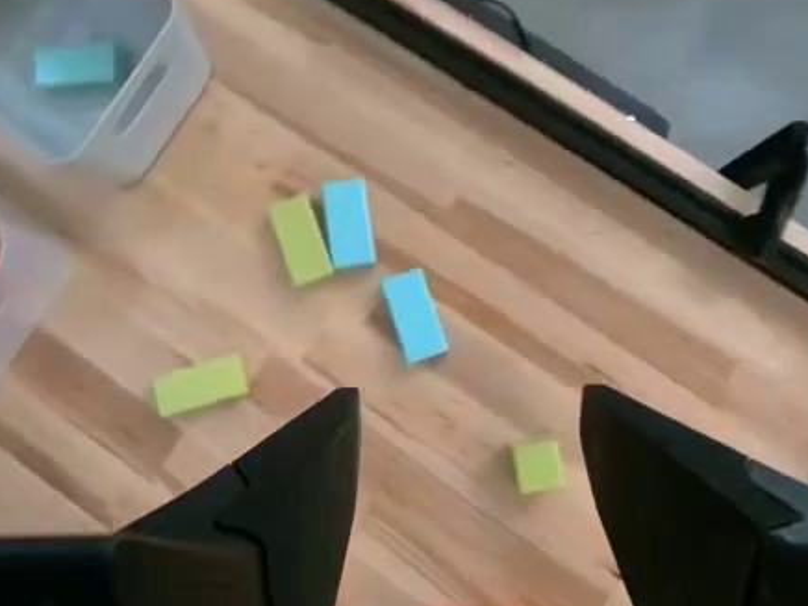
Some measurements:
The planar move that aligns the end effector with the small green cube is 6.4 cm right and 17.4 cm down.
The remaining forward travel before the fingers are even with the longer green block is 27.7 cm.
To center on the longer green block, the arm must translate left.
